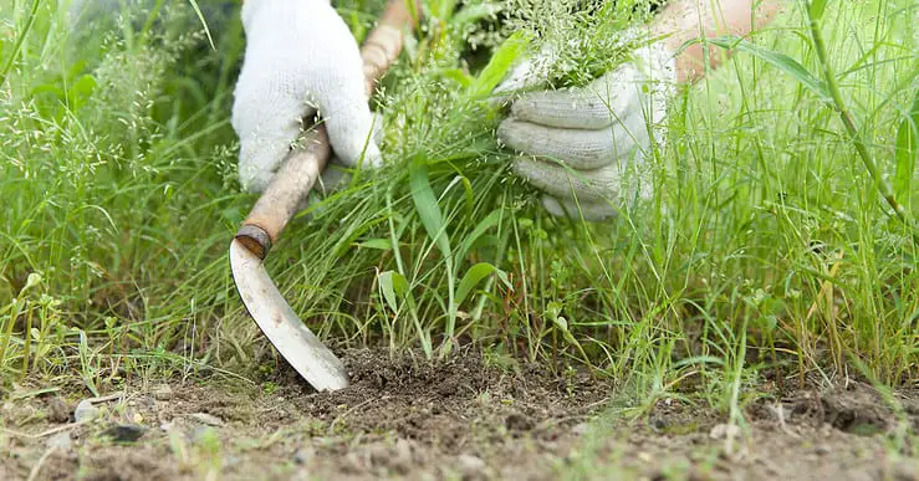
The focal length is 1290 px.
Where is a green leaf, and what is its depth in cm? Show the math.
Location: (776, 62)
Endpoints: (694, 41), (832, 100)
Span in the image = √((832 − 694)² + (100 − 41)²) = 150 px
Physical span ≈ 8.8 cm
Distance from the camera = focal length × physical span ÷ span in the image = 1290 × 8.8 ÷ 150 = 75.7 cm
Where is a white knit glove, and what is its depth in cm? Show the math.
Location: (588, 133)
Endpoints: (524, 178), (674, 73)
Span in the image = √((674 − 524)² + (178 − 73)²) = 183 px
Physical span ≈ 12.4 cm
Distance from the camera = focal length × physical span ÷ span in the image = 1290 × 12.4 ÷ 183 = 87.4 cm
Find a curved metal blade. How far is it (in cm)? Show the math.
Location: (284, 323)
Endpoints: (230, 244), (335, 389)
Span in the image = √((335 − 230)² + (389 − 244)²) = 179 px
Physical span ≈ 11.5 cm
Distance from the camera = focal length × physical span ÷ span in the image = 1290 × 11.5 ÷ 179 = 82.9 cm
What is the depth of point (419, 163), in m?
0.89
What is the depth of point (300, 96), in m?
0.94
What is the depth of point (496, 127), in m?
0.91
